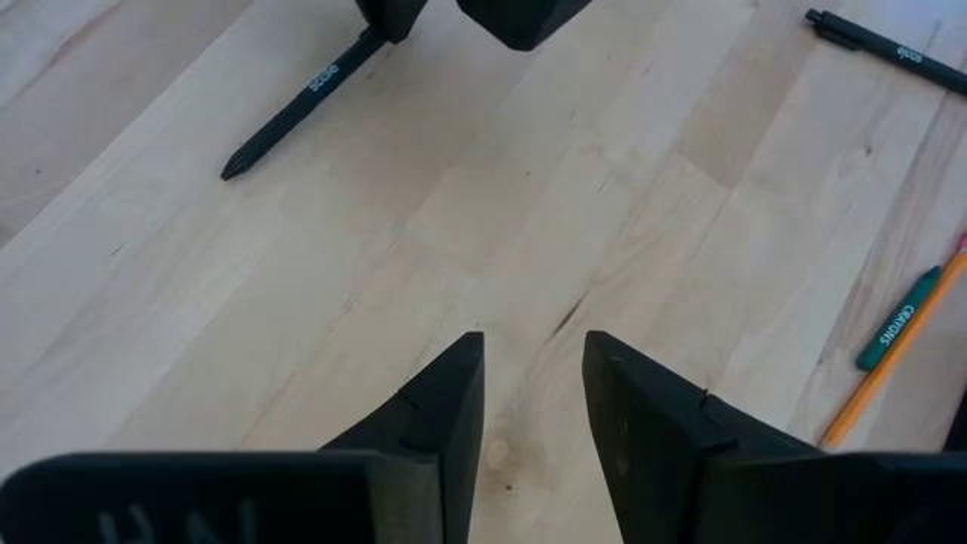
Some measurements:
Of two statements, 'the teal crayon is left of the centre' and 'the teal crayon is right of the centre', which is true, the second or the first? the second
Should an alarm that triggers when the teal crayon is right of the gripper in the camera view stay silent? no
